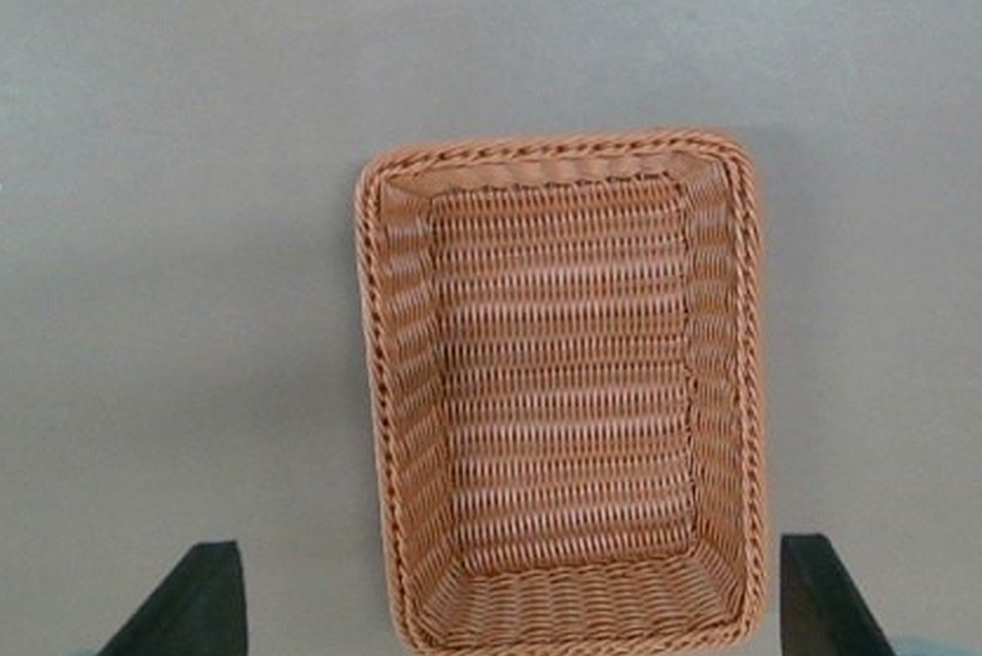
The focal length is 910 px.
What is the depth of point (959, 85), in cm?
59.7
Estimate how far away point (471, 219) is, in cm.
60.5
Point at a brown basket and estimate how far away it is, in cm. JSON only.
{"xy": [560, 288], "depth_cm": 61.1}
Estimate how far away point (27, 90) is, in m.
0.590
